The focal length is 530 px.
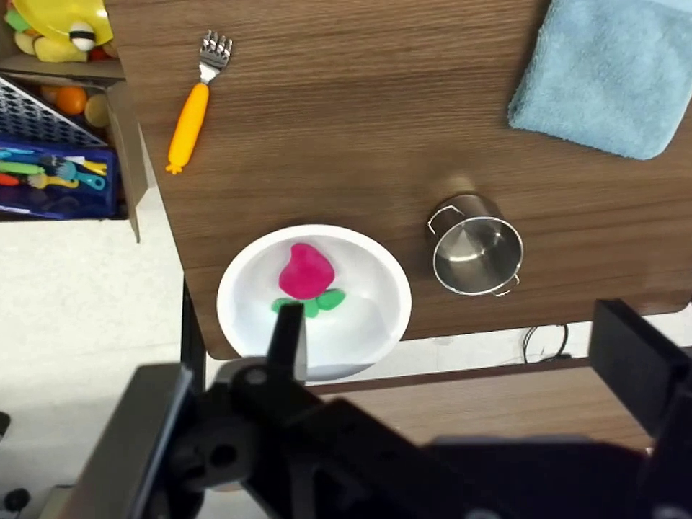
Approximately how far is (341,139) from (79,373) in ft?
4.724

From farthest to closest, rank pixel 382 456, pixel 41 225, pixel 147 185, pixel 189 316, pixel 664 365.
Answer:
pixel 41 225 > pixel 147 185 > pixel 189 316 > pixel 664 365 > pixel 382 456

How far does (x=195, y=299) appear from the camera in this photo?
25.31 inches

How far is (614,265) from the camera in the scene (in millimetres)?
635

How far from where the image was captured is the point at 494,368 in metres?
0.572

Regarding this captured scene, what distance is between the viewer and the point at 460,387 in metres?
0.569

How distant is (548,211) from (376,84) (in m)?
0.244

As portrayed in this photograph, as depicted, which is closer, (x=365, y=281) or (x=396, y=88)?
(x=396, y=88)

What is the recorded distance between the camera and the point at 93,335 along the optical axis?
1565mm

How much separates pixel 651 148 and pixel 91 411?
68.92 inches

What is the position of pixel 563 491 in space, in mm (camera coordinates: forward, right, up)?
(83, 34, -37)

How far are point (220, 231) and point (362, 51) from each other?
0.246m

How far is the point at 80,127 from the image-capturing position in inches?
39.99

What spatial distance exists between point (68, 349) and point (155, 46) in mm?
1348

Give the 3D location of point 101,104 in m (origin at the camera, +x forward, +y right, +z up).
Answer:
(1.071, -0.487, 0.309)

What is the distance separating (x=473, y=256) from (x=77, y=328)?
133.4 cm

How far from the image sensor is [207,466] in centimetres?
10.1

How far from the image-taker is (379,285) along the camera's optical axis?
595mm

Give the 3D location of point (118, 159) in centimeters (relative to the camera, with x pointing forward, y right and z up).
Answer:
(109.9, -46.5, 20.5)

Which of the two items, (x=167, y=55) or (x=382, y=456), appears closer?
(x=382, y=456)

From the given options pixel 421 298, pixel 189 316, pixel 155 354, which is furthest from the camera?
pixel 155 354

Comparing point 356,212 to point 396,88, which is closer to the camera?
point 396,88

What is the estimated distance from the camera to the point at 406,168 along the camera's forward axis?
0.565 m
